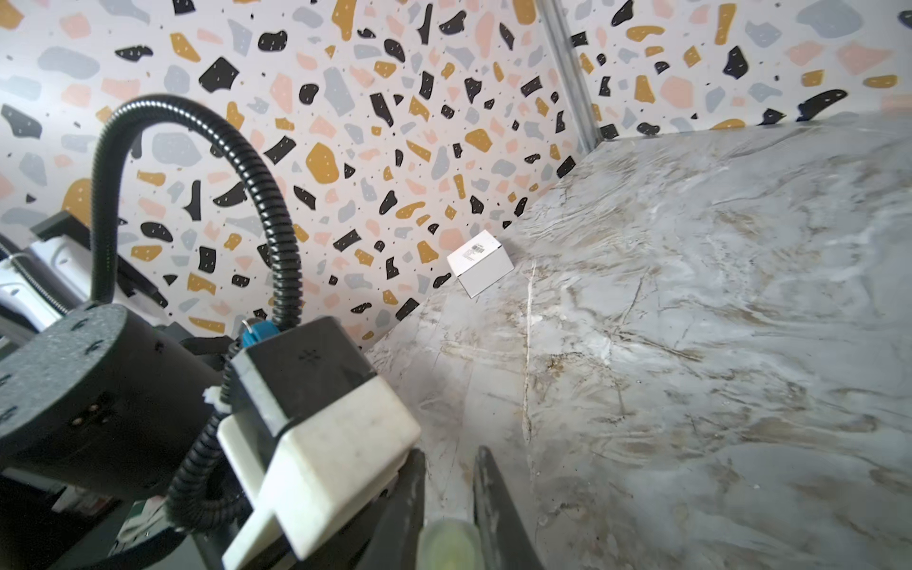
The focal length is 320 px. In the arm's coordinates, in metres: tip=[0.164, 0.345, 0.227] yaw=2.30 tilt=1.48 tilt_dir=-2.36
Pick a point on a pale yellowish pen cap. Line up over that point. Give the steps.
Pale yellowish pen cap: pixel (447, 542)
Going straight down, the gripper lands at: (451, 465)
Offset right in the picture ≈ 0.009 m
Offset up in the picture ≈ -0.026 m
Picture right, in the arm's axes = (cos(yaw), sin(yaw)) = (cos(2.30), sin(2.30)) = (-0.666, 0.746)
Picture up, in the arm's axes = (-sin(yaw), cos(yaw)) = (-0.746, -0.666)
Move = offset right × picture right + offset up × picture up = 0.009 × (-0.666, 0.746) + (-0.026) × (-0.746, -0.666) = (0.013, 0.024) m
Goal = tip + move = (0.164, 0.345) + (0.013, 0.024) = (0.177, 0.369) m
Distance to move = √(0.013² + 0.024²) = 0.027 m
Already lined up (within 0.02 m)? 0.027 ≥ 0.02, so no
